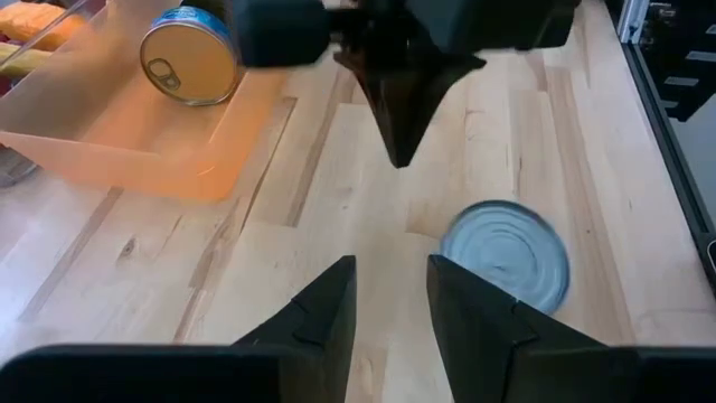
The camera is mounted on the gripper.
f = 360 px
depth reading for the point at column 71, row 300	26.2 centimetres
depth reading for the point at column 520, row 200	31.1 centimetres
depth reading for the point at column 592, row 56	42.8 centimetres
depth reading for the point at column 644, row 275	27.2 centimetres
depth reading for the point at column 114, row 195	31.5 centimetres
